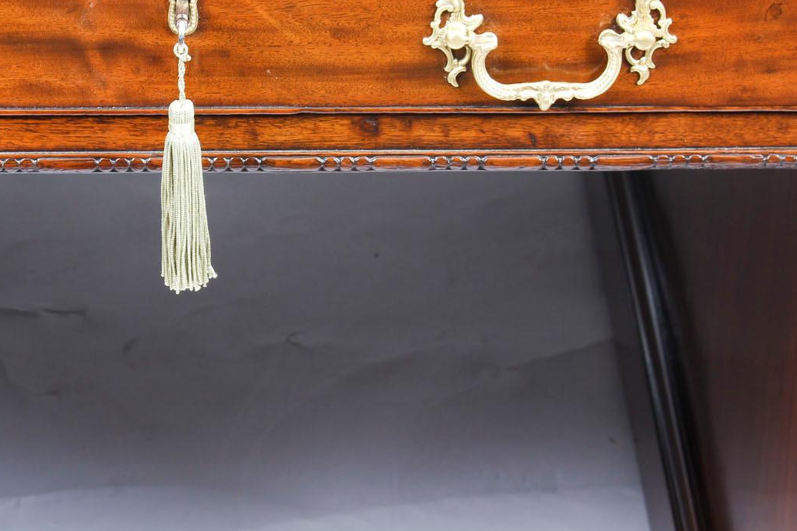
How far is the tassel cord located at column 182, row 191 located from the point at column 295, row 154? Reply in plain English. roughly 2.7 inches
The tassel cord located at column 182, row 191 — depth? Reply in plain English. The depth is 42.4 inches.
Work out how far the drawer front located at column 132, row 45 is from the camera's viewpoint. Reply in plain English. Roughly 43.0 inches.
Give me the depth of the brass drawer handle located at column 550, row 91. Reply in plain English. It's roughly 42.9 inches from the lens.
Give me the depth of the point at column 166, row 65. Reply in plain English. 43.2 inches or so.
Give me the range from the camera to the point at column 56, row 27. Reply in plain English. Close to 42.9 inches.
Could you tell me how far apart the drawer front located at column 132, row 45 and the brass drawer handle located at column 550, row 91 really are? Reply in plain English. Just about 7.7 inches.
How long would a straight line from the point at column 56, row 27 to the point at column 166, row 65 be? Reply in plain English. About 2.1 inches.
